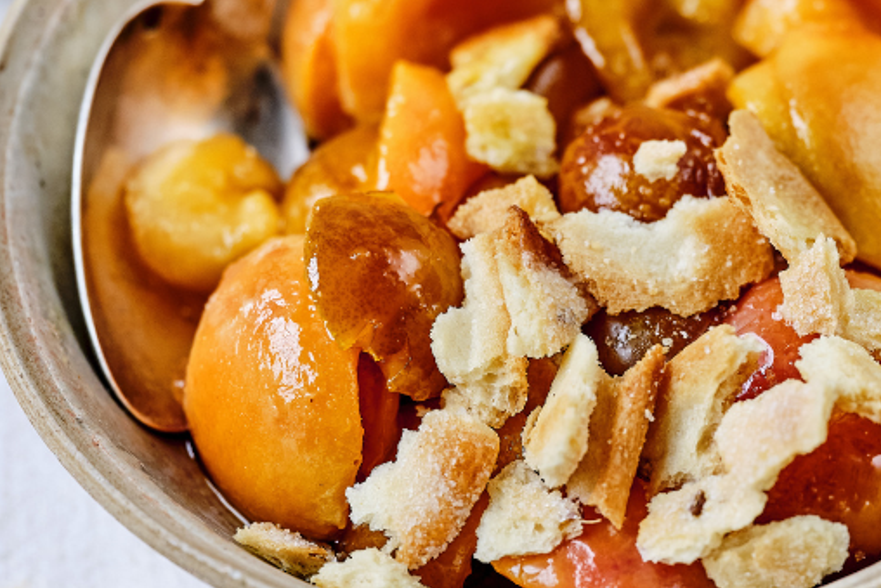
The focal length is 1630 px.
> please estimate depth for the golden crumb seen at (665,255)
(Unit: centimetres)
The range from the camera to the golden crumb seen at (665,255) is 22.1 centimetres.
> what depth is the crumbled pastry piece seen at (769,455) at
(Unit: centimetres)
The crumbled pastry piece seen at (769,455) is at a depth of 19.6 centimetres.
> Is it point (150,349) or point (129,498) that's farther from the camera?
Depth comparison of point (150,349) and point (129,498): the farther is point (150,349).
> How far from the camera would you say the caramelized apricot seen at (274,396) is? (Unit: centimetres)
The caramelized apricot seen at (274,396) is at a depth of 21.6 centimetres.
> I'm wondering how far point (229,436) is from the crumbled pastry piece seen at (769,455). (Unit: centimetres)
The distance from the crumbled pastry piece seen at (769,455) to point (229,436) is 7.4 centimetres.
> Tell me the distance from the viewpoint to point (229,436). (Unit: centimetres)
In camera coordinates, point (229,436) has a depth of 22.0 centimetres.
